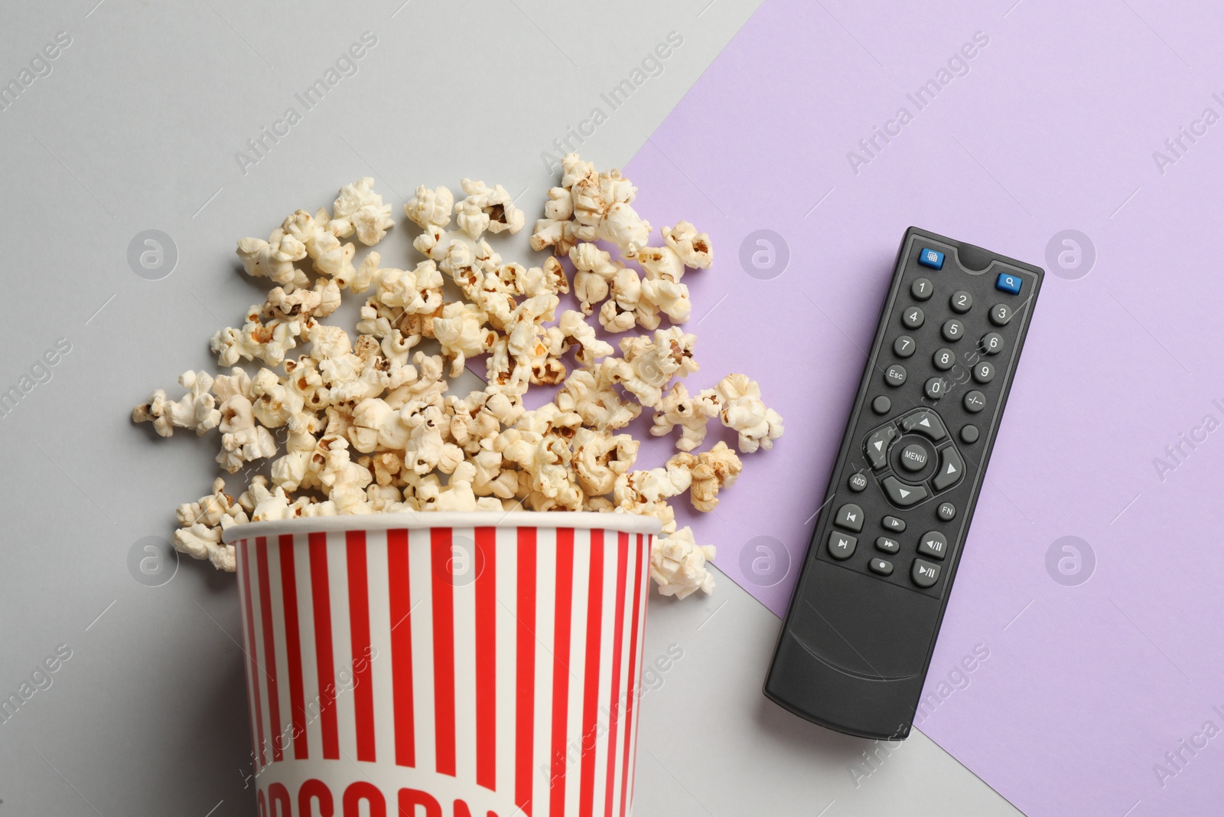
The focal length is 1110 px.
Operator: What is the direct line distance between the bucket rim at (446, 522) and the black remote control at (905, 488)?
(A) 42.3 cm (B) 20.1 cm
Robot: B
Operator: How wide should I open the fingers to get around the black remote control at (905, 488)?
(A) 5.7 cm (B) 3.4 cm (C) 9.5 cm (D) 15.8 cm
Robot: A
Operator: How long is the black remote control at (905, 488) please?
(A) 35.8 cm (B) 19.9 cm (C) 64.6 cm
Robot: B
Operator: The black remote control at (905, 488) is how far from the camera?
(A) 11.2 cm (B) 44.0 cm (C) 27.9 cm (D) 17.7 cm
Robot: B
